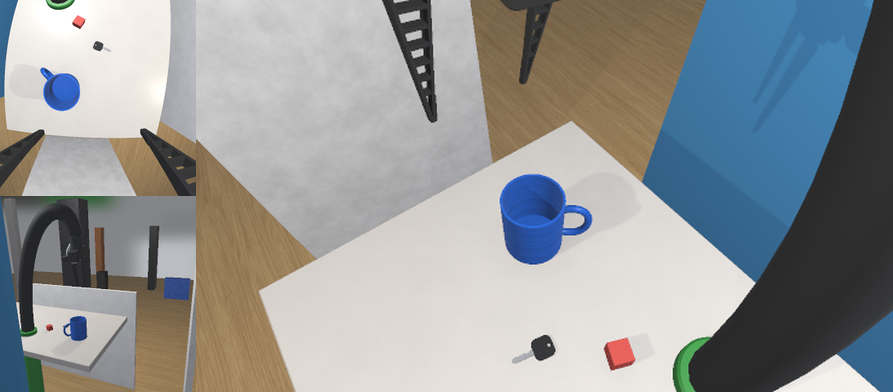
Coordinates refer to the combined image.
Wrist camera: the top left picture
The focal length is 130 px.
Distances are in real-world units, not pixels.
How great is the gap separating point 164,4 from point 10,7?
0.952 metres

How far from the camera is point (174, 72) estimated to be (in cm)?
58.1

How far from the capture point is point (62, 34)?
1.106ft

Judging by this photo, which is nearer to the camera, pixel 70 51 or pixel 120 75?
pixel 70 51

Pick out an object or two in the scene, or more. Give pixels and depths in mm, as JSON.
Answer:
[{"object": "key", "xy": [100, 47], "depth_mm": 357}, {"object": "cube", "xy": [78, 21], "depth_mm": 314}, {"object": "mug", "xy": [60, 90], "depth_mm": 363}]

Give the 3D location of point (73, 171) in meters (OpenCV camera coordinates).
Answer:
(-0.144, 0.420, 0.672)

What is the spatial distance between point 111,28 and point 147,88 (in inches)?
8.51

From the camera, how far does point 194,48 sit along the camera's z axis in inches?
17.32

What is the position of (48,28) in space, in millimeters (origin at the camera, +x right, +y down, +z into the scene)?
(-143, -198, 327)

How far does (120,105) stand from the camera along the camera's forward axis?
0.402 meters

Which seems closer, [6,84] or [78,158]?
[6,84]

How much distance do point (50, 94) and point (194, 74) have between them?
21.55 inches

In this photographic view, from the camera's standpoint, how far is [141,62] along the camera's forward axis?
0.386m

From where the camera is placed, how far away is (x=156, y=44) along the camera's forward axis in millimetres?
383

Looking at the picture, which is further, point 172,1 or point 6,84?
point 172,1

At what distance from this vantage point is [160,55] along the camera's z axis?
391 mm

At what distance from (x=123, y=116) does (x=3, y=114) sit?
42.27 inches

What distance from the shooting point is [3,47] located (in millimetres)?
711
